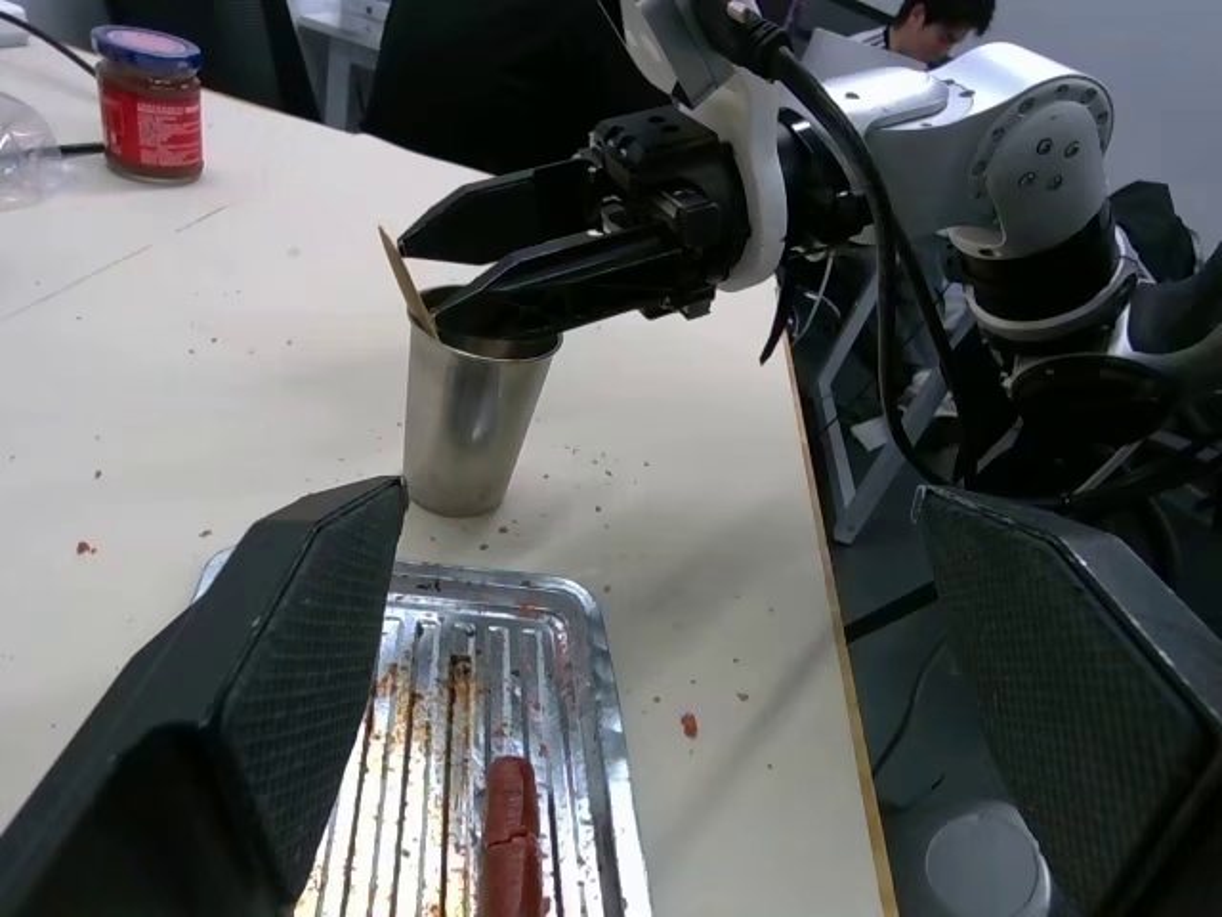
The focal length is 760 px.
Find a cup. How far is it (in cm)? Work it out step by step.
Position in the image: (472, 386)
Edges: (404, 416), (528, 428)
Span in the image = √((528 - 404)² + (428 - 416)²) = 125 px
True span ≈ 4.8 cm
Depth = focal length · true span / span in the image = 760 · 4.8 / 125 = 29.2 cm
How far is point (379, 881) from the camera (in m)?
0.20
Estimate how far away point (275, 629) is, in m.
0.06
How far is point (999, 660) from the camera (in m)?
0.08
